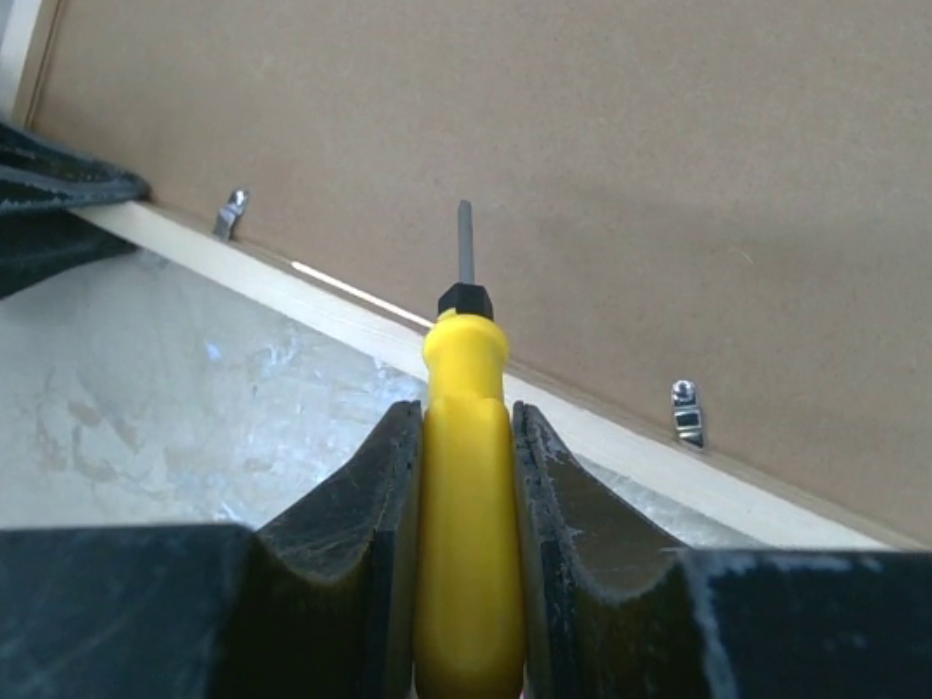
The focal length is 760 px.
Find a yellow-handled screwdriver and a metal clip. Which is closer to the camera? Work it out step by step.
Yellow-handled screwdriver: at (470, 593), depth ≈ 9.9 cm
Metal clip: at (685, 393), depth ≈ 24.1 cm
Depths: 9.9 < 24.1
Closer to the camera: yellow-handled screwdriver
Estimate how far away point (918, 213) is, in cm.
22.0
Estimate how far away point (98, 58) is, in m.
0.311
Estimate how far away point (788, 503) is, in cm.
23.3
